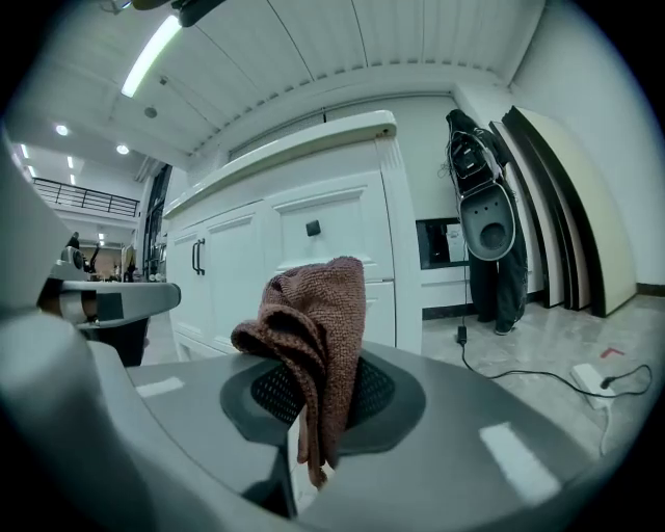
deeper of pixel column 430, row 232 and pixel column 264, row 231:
Pixel column 430, row 232
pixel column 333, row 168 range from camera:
330 millimetres
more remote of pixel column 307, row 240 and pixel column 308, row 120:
Pixel column 308, row 120
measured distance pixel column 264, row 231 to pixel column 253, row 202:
103 millimetres
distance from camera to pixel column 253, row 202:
392 millimetres
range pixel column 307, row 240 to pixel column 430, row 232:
1388 millimetres
